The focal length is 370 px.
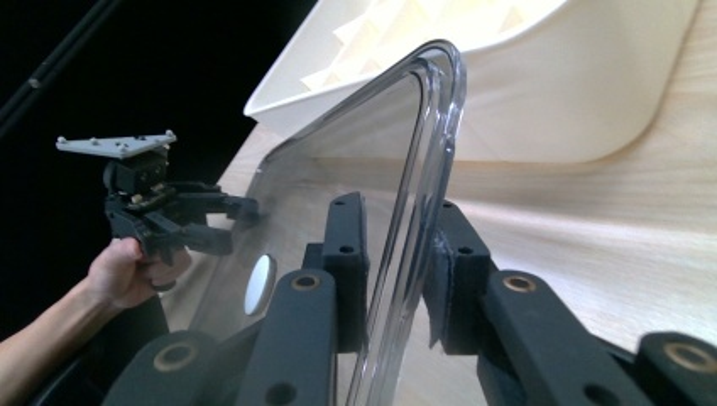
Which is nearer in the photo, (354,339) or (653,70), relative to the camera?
(354,339)

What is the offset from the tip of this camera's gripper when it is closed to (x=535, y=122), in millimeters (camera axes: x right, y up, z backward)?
(60, 38, -30)

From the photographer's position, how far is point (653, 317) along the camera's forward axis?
0.11 metres

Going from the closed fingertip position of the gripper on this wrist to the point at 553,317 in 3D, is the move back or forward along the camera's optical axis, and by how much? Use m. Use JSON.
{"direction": "back", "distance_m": 0.053}

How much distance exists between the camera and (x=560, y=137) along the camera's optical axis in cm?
14.5

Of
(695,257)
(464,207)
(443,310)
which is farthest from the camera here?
(464,207)

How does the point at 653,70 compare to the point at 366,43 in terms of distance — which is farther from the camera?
the point at 366,43

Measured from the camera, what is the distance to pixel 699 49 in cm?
14.9

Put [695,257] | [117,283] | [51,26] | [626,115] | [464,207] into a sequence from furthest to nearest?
1. [51,26]
2. [117,283]
3. [464,207]
4. [626,115]
5. [695,257]

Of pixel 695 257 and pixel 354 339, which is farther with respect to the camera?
pixel 695 257

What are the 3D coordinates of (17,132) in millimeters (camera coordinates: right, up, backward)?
(-871, 179, -936)

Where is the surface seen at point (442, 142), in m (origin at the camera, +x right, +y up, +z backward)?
(0.022, 0.016, -0.097)

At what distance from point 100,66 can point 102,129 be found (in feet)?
0.58

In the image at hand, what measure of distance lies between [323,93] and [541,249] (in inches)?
5.29

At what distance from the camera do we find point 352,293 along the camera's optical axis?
7.7 cm

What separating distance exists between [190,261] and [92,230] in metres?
0.86

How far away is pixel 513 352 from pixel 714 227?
10.6 cm

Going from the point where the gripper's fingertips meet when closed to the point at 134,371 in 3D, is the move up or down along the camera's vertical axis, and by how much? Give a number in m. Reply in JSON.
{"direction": "down", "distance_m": 0.017}

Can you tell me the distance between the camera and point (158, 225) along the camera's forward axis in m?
0.32

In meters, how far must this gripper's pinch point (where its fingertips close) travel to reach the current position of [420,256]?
0.03

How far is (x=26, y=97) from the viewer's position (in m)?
0.95

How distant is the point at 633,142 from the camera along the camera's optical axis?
0.15 meters

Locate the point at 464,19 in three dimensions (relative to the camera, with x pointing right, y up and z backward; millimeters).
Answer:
(67, 115, -230)

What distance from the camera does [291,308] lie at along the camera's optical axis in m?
0.06

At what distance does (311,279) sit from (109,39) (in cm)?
128.4

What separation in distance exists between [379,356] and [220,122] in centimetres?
122.4

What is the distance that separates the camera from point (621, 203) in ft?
0.45
